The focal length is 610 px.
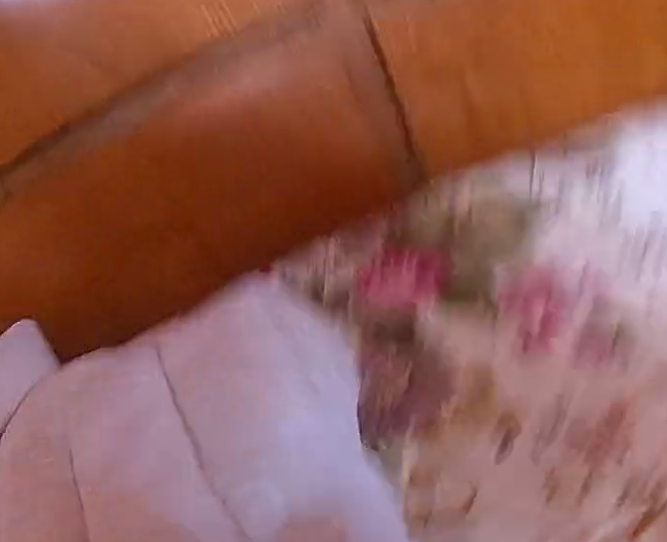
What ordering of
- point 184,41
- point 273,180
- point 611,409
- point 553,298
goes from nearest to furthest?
1. point 611,409
2. point 553,298
3. point 184,41
4. point 273,180

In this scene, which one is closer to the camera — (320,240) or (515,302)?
(515,302)

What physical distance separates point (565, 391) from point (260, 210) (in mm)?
247

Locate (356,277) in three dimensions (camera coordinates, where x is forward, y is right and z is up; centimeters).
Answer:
(33.0, 1.2, -0.4)

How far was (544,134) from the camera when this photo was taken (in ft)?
1.427

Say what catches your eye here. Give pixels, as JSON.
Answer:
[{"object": "jacket", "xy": [165, 461]}]

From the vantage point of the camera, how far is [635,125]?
383 millimetres

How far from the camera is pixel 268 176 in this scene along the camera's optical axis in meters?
0.399

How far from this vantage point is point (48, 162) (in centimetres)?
35.5

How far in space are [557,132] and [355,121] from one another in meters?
0.157

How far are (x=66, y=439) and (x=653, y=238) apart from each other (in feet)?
0.980

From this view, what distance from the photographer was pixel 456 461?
207 millimetres

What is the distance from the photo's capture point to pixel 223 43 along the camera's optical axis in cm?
36.0

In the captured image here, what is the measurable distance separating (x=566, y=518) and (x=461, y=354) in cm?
9.6

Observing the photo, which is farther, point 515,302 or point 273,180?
point 273,180

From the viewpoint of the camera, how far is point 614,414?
0.201 metres

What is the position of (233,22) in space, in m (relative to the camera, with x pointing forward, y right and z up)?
(0.356, -0.060, 0.158)

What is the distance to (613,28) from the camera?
1.358 ft
